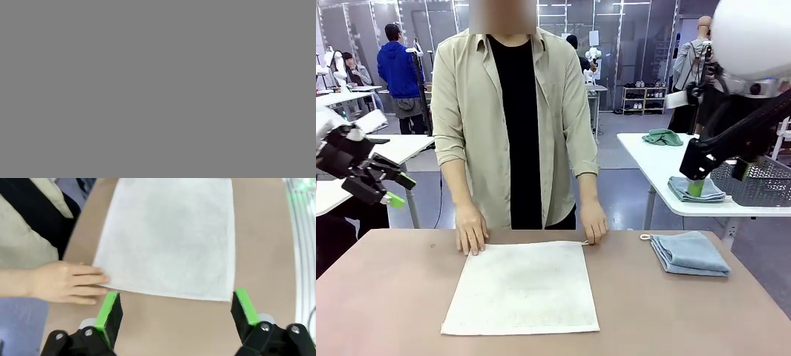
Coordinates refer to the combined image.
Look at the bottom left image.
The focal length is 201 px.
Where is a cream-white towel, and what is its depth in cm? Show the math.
Pixel: (172, 233)
Endpoints: (102, 231), (234, 240)
Size in pixels = sqrt((234 - 102)^2 + (240 - 231)^2) = 132 px
Physical size: about 34.3 cm
Distance = focal length * physical size / size in pixels = 201 * 34.3 / 132 = 52.2 cm
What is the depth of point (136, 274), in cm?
45.6
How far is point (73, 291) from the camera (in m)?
0.356
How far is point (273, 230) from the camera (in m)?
0.495
